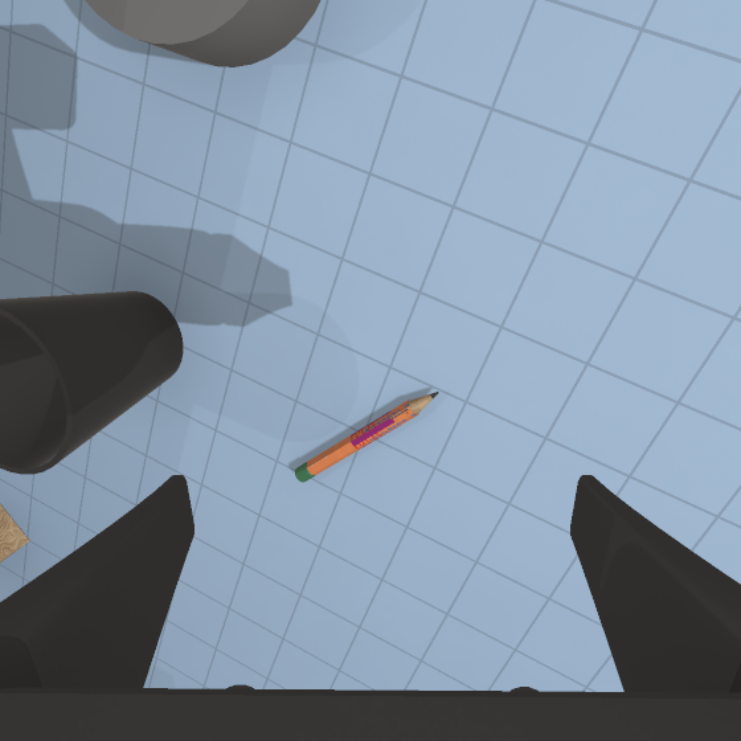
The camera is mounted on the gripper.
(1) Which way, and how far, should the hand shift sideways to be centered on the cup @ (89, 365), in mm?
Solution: left by 134 mm
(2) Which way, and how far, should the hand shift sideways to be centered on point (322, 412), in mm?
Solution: left by 33 mm
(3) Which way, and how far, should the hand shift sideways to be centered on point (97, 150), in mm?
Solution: left by 160 mm
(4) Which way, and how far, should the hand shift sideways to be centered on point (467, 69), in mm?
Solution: right by 38 mm
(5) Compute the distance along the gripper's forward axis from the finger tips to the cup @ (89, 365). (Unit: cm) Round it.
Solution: about 12 cm
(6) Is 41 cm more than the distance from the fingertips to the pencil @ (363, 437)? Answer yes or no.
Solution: yes
